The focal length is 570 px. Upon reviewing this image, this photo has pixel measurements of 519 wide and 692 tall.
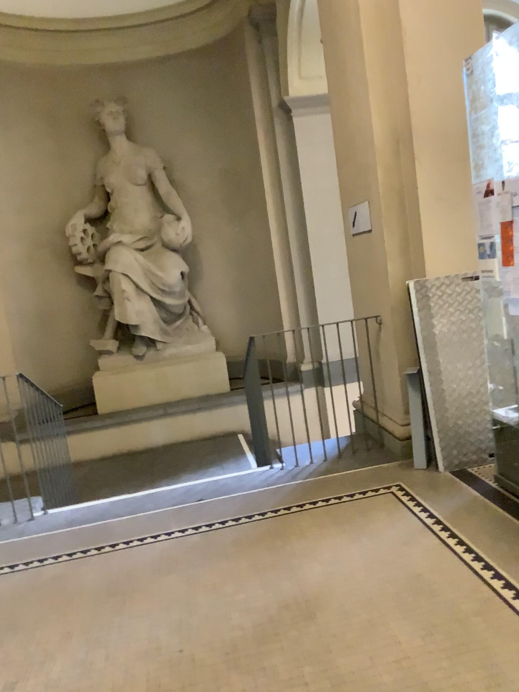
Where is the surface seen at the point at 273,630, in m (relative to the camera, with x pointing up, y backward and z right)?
(-1.16, -2.32, 0.05)

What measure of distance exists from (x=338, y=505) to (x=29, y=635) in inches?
69.0

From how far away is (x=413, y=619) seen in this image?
2.26 meters

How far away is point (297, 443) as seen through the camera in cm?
422

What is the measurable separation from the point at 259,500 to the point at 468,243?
2.11 metres

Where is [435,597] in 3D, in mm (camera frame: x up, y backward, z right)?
(-1056, -2373, 728)

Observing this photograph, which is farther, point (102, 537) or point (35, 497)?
point (35, 497)

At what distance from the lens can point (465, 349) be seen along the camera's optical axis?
146 inches

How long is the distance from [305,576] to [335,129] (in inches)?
121

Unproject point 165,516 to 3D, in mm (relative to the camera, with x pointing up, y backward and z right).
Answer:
(-1078, -3562, -598)

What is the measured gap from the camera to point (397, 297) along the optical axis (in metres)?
3.92

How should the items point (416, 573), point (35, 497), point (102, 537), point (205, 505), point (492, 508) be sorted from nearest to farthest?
point (416, 573)
point (492, 508)
point (102, 537)
point (205, 505)
point (35, 497)

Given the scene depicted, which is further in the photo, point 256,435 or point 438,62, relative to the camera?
point 256,435

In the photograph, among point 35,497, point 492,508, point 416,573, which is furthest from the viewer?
point 35,497

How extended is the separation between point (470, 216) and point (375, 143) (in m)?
0.84

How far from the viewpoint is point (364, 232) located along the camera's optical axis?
4.21 metres

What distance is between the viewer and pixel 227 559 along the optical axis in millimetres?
2959

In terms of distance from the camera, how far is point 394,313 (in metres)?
3.97

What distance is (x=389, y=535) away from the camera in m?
2.94

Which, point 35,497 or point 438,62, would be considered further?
point 35,497

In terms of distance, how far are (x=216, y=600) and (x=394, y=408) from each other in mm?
2094

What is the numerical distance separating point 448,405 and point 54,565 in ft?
8.43

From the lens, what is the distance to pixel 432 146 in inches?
145
